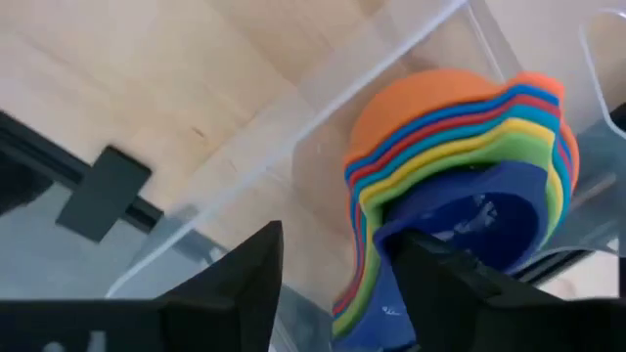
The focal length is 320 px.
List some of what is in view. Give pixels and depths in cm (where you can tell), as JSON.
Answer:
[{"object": "measuring cups", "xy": [460, 167], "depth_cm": 10.0}, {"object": "clear basket", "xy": [323, 109]}]

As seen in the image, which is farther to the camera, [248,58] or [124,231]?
[124,231]

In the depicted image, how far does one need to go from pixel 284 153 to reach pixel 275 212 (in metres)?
0.039

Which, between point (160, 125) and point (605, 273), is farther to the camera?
point (605, 273)

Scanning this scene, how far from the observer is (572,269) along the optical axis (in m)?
0.248

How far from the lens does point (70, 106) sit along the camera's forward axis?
0.148 m

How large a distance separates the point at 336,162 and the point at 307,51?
0.199ft

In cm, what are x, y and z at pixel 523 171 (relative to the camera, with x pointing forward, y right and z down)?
(9.7, 6.6, -0.2)

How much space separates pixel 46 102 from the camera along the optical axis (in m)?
0.146

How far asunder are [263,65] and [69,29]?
82mm

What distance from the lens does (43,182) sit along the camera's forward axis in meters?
0.164

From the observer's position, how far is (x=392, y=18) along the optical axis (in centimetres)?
14.4

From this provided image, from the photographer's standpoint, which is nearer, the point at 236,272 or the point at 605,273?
the point at 236,272

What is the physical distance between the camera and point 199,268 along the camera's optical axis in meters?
0.200

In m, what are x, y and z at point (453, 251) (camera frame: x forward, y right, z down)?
(0.080, 0.036, 0.019)

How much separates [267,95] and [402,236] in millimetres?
97

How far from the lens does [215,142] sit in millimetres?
164

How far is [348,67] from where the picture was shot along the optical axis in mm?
153
